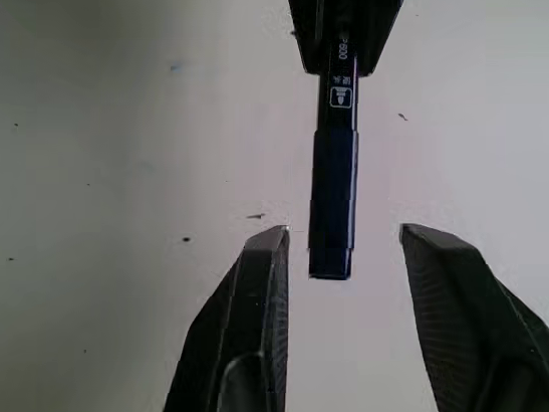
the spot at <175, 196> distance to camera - 147 millimeters
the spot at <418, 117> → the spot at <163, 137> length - 111 millimeters
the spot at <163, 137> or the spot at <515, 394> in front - the spot at <515, 394>
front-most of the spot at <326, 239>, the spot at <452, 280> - the spot at <452, 280>
